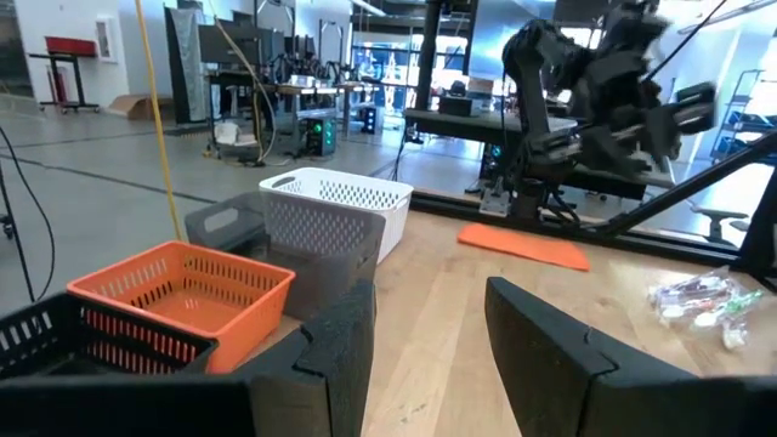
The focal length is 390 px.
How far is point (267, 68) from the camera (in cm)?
454.5
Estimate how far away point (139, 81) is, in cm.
600.4
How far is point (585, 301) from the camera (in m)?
0.49
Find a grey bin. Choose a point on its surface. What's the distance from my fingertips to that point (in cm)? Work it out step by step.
Where the fingertips would meet: at (428, 291), depth ~ 11.0 cm
Grey bin: at (317, 238), depth ~ 52.1 cm
Ahead = object depth - fingertip depth = 52.1 - 11.0 = 41.1 cm
Right of the fingertips ~ -10.8 cm
Down from the fingertips ~ 0.2 cm
Distance = sqrt(ahead**2 + right**2 + down**2) = sqrt(41.1**2 + (-10.8)**2 + 0.2**2) = 42.5 cm
